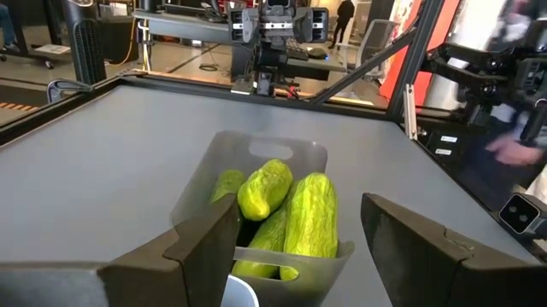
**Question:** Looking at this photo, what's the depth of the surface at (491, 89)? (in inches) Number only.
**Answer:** 28.3

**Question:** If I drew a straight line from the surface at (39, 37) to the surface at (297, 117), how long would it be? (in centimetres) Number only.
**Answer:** 460.9

